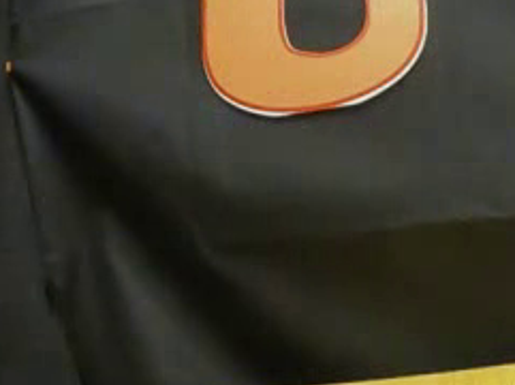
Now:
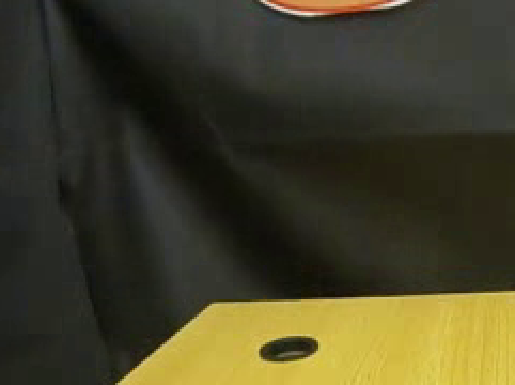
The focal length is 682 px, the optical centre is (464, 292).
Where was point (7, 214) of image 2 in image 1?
[0, 314]
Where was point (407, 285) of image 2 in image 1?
[387, 365]
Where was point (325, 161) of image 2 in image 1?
[301, 253]
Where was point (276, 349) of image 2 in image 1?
out of view
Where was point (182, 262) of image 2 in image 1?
[172, 362]
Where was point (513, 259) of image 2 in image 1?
[486, 335]
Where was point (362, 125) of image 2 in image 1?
[333, 217]
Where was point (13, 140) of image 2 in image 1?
[0, 241]
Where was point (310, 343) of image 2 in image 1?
out of view
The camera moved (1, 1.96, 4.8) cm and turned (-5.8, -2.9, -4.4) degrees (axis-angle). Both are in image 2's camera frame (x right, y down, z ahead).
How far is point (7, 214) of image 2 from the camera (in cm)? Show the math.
Same point in image 1: (0, 314)
Lens distortion: too large to triangulate
Depth ~ 65.4 cm
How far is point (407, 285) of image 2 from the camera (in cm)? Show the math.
Same point in image 1: (387, 365)
Lens distortion: too large to triangulate
Depth ~ 75.5 cm
